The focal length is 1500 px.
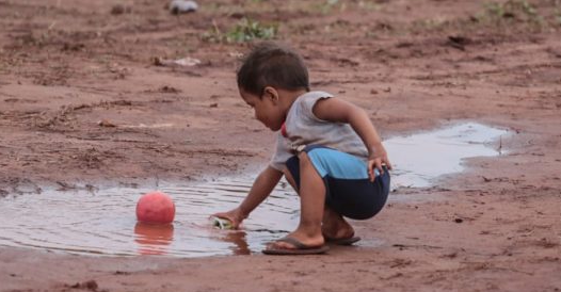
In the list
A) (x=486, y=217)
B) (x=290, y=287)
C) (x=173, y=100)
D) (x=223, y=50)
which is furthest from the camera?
(x=223, y=50)

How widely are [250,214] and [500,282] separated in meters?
1.68

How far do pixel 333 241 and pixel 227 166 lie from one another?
1.66 metres

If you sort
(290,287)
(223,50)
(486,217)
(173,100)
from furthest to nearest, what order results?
(223,50) → (173,100) → (486,217) → (290,287)

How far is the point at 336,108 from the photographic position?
6.21 m

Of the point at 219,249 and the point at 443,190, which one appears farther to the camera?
the point at 443,190

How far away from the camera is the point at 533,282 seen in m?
5.68

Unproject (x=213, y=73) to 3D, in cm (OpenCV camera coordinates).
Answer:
(-48, -52, 1077)

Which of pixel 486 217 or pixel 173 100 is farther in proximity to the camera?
pixel 173 100

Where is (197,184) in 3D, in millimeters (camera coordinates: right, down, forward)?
(-419, 197, 7616)

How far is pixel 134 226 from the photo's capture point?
6661 mm

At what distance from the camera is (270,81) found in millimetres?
6409

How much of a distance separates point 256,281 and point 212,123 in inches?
141

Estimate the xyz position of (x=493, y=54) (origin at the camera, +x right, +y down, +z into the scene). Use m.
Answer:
(1.68, -0.72, 11.75)

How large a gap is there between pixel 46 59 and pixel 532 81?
3546mm

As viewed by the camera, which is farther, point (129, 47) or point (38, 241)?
point (129, 47)

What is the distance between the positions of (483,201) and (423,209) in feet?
1.10

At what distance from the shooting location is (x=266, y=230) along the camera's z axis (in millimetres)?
6801

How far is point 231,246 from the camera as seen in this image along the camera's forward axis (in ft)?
21.0

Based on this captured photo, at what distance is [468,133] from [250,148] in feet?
4.85

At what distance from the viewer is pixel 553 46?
1206cm

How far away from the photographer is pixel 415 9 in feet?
45.1

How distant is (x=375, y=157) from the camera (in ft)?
19.9
